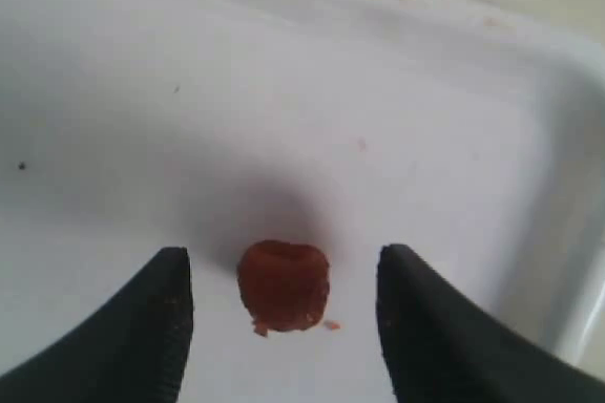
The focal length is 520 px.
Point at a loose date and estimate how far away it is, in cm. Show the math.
Pixel: (283, 283)
Edge pixels: (278, 241), (294, 331)
Span in pixels = sqrt((294 - 278)^2 + (331 - 241)^2) = 91 px
Real span: about 2.3 cm
Depth = focal length * real span / span in pixels = 520 * 2.3 / 91 = 13.1 cm
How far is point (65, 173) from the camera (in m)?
0.152
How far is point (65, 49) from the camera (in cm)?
14.7
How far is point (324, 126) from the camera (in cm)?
13.7
